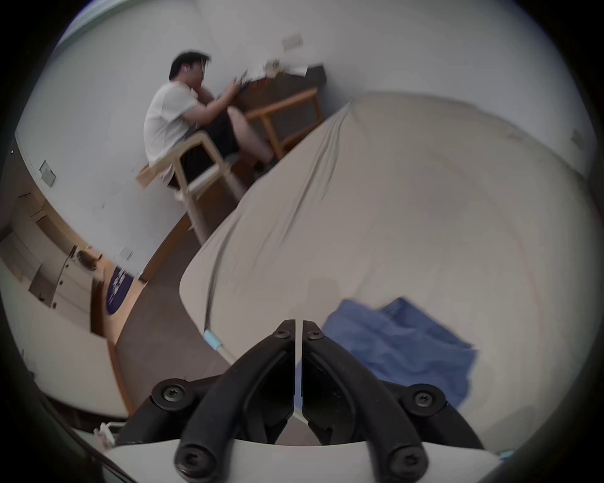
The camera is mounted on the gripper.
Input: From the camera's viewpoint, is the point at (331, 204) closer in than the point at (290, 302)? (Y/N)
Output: N
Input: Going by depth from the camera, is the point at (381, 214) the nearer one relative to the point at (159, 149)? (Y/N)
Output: Y
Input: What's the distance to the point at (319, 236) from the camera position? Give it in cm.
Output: 36.0 cm
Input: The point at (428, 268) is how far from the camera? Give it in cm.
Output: 25.6 cm
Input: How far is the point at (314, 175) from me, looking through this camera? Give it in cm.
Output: 48.6 cm
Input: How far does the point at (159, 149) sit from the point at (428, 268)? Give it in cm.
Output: 117.3 cm
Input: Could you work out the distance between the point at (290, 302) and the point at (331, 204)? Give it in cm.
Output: 23.5 cm
